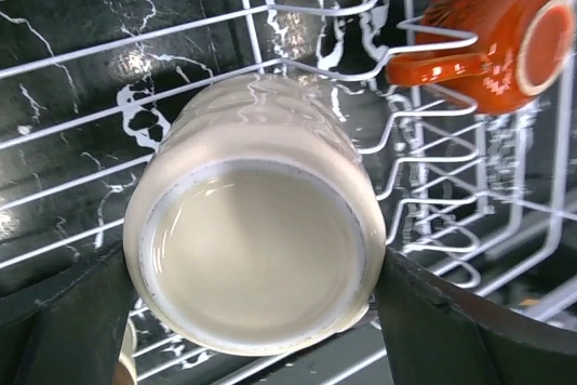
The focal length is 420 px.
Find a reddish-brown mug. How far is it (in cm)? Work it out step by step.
Position in the image: (518, 12)
Edges: (424, 12), (564, 57)
Apparent size = √((564 − 424)² + (57 − 12)²) = 147 px
True size ≈ 8.1 cm
Distance from the camera = focal length × true size ÷ apparent size = 420 × 8.1 ÷ 147 = 23.1 cm
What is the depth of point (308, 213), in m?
0.123
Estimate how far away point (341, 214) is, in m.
0.121
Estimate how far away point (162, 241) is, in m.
0.125
